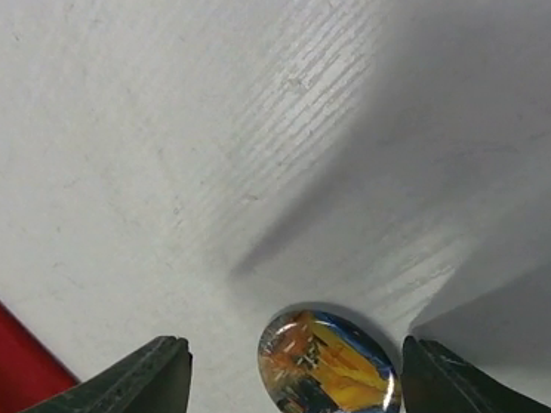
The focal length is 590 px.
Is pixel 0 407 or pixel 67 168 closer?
pixel 67 168

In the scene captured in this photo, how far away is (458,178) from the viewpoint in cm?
12.3

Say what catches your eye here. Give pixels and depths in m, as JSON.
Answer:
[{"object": "brooch", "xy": [329, 373], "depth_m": 0.157}]

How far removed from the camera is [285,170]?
14.0 centimetres

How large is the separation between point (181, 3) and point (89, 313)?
115 mm

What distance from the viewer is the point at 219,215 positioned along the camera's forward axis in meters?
0.155

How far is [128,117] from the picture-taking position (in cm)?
15.3

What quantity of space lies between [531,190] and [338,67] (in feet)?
0.154

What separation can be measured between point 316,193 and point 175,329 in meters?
0.074

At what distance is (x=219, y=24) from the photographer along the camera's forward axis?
13.1cm

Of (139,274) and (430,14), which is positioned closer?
(430,14)

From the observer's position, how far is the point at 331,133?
0.131 m

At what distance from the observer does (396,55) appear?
11.7 centimetres

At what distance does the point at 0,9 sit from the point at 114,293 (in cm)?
8.8

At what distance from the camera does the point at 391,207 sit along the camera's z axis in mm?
132

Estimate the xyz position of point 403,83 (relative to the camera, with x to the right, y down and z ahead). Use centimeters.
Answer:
(2.6, -2.5, 11.9)

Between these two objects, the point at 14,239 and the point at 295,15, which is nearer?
the point at 295,15

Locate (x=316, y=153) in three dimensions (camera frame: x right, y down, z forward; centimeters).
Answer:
(0.9, -1.2, 13.5)
